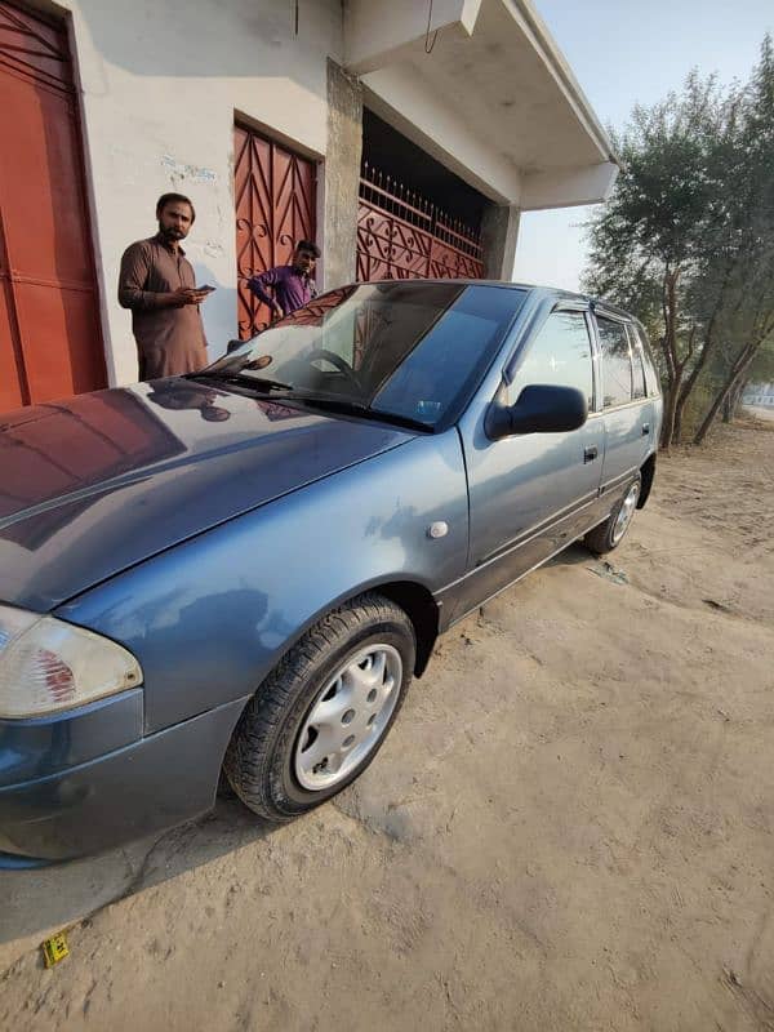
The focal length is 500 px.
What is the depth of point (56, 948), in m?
1.184
